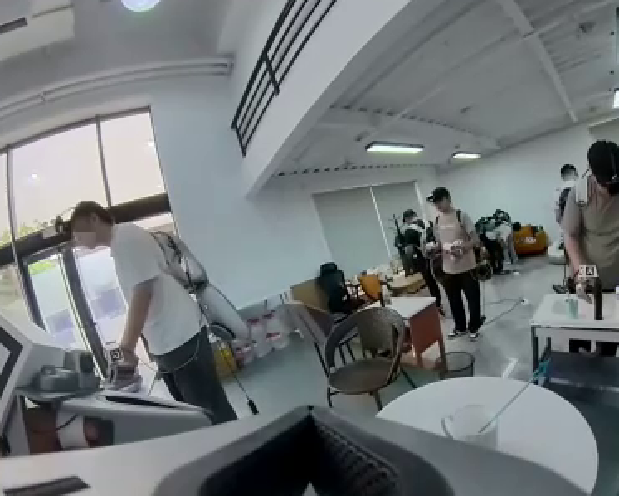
nearer item, point x=490, y=329 vs point x=465, y=380 ... point x=465, y=380
dist the cup at x=468, y=428 to point x=472, y=238 ... 262 cm
